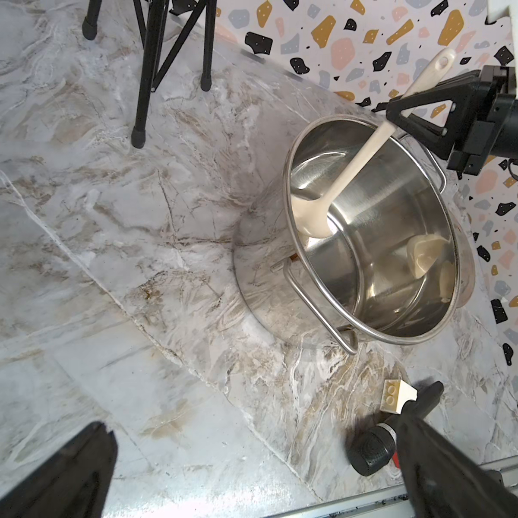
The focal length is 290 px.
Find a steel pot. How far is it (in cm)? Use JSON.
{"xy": [297, 290], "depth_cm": 29.6}
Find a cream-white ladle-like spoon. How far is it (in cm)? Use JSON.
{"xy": [308, 209], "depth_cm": 40.9}
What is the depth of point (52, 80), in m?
0.379
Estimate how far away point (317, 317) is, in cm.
30.5
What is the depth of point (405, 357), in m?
0.519
